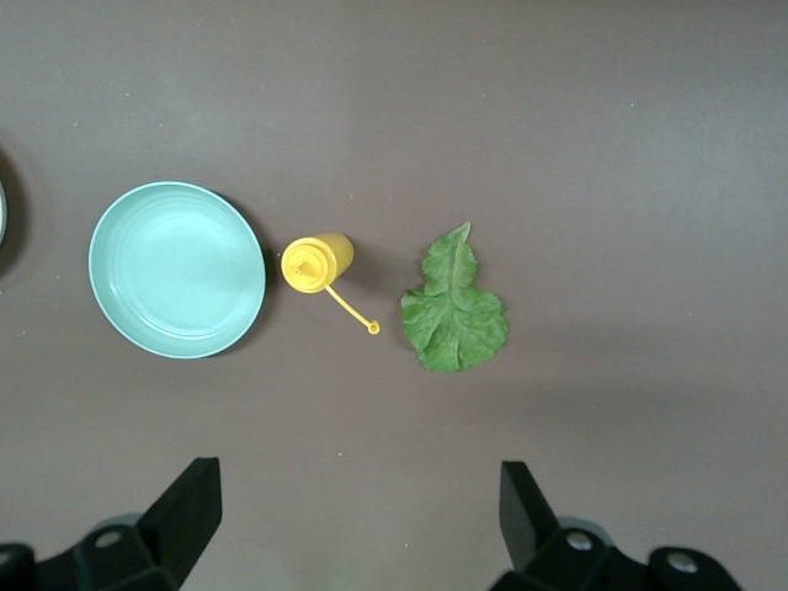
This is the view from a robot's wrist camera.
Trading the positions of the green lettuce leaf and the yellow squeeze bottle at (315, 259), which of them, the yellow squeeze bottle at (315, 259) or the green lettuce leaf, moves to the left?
the green lettuce leaf
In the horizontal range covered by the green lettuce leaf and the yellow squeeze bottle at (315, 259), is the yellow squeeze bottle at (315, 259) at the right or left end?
left
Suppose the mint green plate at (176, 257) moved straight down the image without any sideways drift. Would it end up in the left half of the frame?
yes
